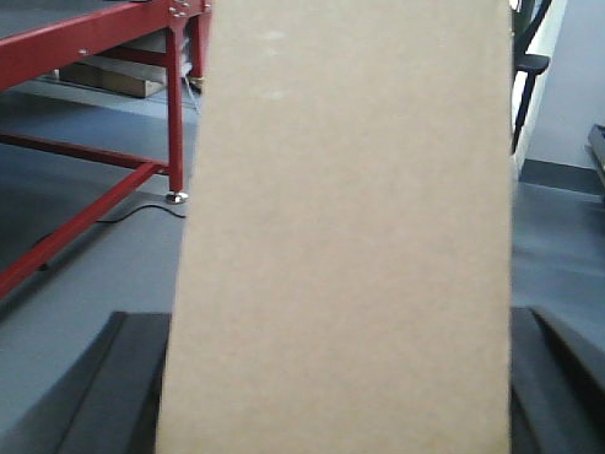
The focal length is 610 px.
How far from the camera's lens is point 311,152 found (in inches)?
3.24

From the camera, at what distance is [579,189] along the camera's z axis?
2567 millimetres

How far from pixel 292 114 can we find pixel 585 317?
1.980m

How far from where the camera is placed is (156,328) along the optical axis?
0.313 ft

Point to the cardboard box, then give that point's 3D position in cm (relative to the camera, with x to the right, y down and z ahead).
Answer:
[345,215], at (0.6, -0.2, 8.1)

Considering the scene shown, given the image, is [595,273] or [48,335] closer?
[48,335]

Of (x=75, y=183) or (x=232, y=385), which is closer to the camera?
(x=232, y=385)

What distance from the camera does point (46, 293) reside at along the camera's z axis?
179.9cm

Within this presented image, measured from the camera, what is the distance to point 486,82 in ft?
0.270

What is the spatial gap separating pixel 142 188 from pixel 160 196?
0.322ft

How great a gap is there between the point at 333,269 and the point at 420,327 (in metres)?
0.013

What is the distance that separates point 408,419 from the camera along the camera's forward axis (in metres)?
0.080

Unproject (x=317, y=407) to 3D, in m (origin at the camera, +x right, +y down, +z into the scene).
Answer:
(0.002, 0.023, 0.081)

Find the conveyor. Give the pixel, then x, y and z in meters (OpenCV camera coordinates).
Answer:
(11, 12), at (-0.720, -0.533, 1.514)

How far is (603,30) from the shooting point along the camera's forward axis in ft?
7.395

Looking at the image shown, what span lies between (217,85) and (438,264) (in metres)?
0.039

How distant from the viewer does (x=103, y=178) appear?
94.91 inches

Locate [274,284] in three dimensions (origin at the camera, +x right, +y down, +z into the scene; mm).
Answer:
(-4, 7, 81)
